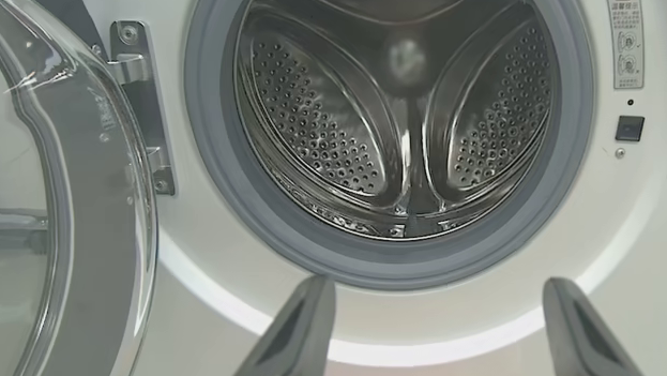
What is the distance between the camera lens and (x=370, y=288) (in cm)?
47.5

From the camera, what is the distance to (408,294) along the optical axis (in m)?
0.472

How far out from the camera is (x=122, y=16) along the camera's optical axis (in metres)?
0.433

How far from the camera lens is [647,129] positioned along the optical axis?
37.3 cm

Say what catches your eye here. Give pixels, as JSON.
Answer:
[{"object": "steel drum", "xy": [399, 99]}]

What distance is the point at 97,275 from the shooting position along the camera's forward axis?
33.6 cm

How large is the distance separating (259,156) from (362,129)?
0.097 meters

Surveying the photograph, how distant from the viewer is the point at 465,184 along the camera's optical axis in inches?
18.25

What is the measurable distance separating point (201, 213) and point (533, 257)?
0.288 meters

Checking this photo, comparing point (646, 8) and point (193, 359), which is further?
point (193, 359)

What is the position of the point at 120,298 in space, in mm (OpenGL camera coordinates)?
(-121, -65, -327)

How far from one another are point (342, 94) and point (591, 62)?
0.221 metres

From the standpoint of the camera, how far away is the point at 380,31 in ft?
1.586

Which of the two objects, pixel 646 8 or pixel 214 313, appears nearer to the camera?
pixel 646 8

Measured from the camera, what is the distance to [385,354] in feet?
1.577

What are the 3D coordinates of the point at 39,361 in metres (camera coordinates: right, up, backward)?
(-0.170, -0.103, -0.334)

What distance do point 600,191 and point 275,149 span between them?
28.6 centimetres
